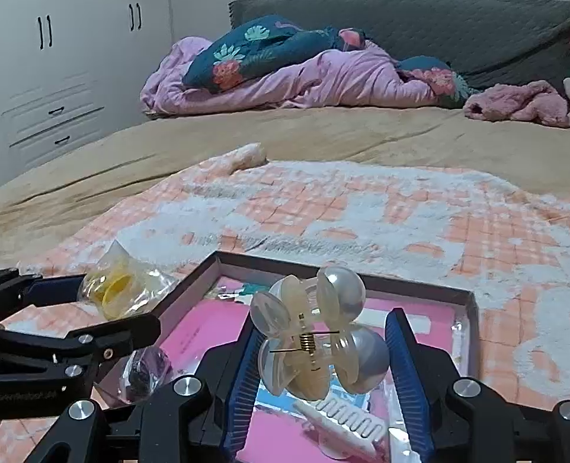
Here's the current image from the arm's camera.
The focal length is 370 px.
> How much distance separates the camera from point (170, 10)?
about 2516 mm
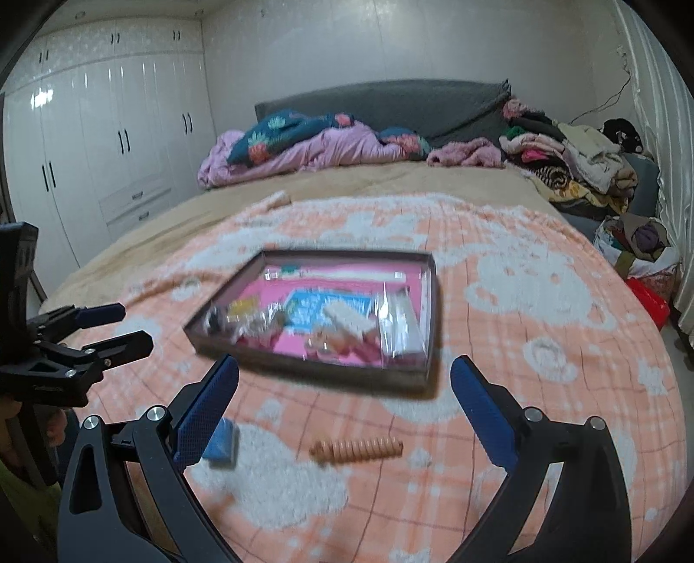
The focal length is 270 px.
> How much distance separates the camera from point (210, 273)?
about 455 mm
